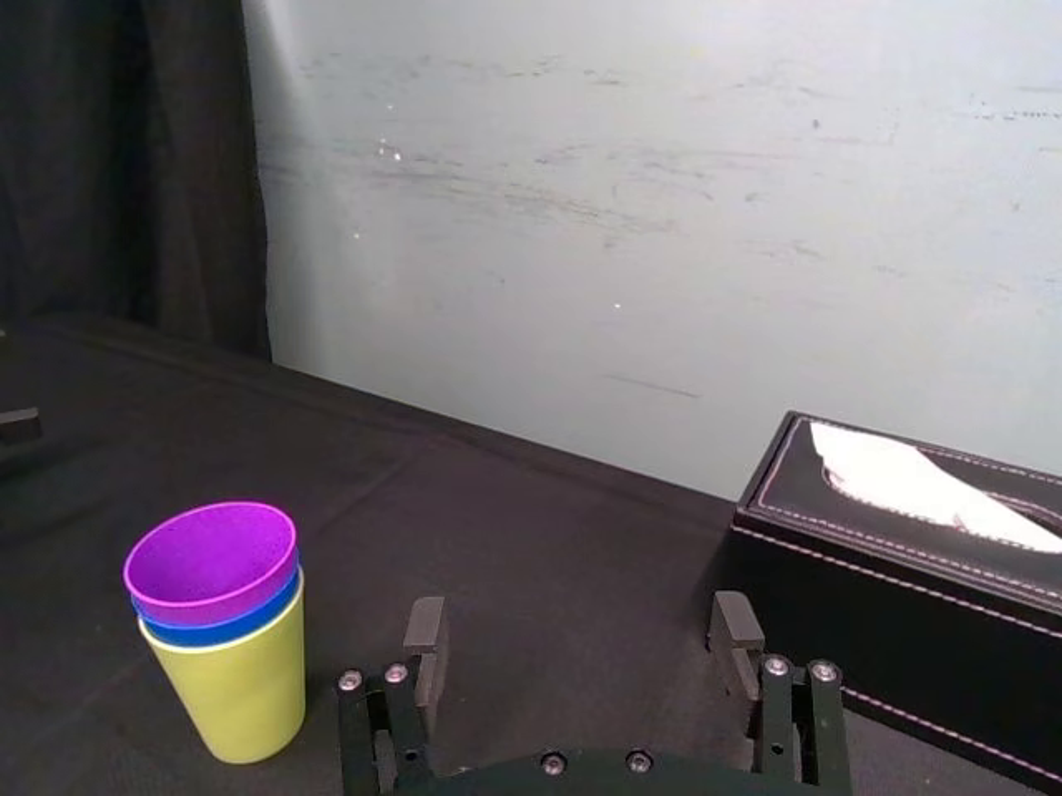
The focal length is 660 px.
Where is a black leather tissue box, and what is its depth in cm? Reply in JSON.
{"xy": [898, 559], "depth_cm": 28.6}
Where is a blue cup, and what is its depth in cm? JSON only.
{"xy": [226, 630], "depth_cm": 24.6}
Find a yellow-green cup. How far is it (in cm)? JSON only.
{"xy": [241, 689], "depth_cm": 26.2}
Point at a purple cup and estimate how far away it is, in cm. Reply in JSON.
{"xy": [216, 563], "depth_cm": 29.1}
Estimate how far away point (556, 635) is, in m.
0.367
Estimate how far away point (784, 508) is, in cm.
31.7
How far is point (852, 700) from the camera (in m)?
0.324
